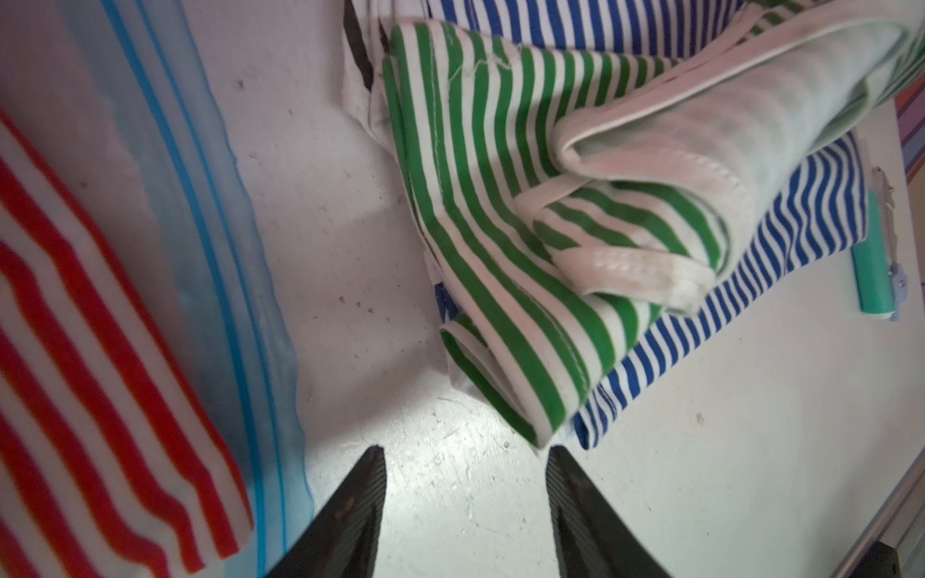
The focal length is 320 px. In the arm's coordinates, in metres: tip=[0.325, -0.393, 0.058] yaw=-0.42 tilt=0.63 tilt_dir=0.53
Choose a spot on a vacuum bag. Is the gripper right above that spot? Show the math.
Vacuum bag: at (125, 125)
Going straight down, the gripper lands at: (423, 417)
Offset right in the image ≈ -0.095 m
Offset up in the image ≈ 0.097 m
Image right, in the arm's axes = (cos(yaw), sin(yaw)) = (cos(-0.42), sin(-0.42)) = (0.913, -0.408)
Image up, in the arm's axes = (-sin(yaw), cos(yaw)) = (0.408, 0.913)
Move = offset right · image right + offset up · image up = -0.095 · (0.913, -0.408) + 0.097 · (0.408, 0.913) = (-0.047, 0.127) m
Goal = tip + move = (0.325, -0.393) + (-0.047, 0.127) = (0.278, -0.266) m
Length of the move = √((-0.047)² + 0.127²) = 0.135 m
Lined up (within 0.02 m)? 0.135 ≥ 0.02, so no
